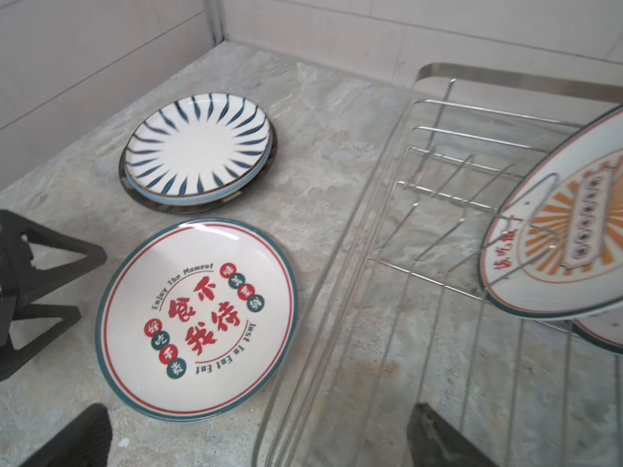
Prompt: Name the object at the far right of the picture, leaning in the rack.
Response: It is a white plate with an orange sunburst design and red Chinese characters.

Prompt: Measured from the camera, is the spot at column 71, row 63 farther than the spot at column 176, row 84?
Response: No.

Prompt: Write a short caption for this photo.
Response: Decorated plates sit on a grey stone-look surface and in a wire rack beside a robot gripper.

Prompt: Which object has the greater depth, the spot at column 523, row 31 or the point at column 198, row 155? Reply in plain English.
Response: The more distant is the spot at column 523, row 31.

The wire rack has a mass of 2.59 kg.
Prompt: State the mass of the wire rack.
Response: 2.59 kg

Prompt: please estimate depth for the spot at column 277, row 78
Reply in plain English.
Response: It's about 568 mm away.

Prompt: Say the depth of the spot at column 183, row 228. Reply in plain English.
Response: Depth: 332 mm.

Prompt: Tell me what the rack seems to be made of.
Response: It seems to be made of shiny metal wire.

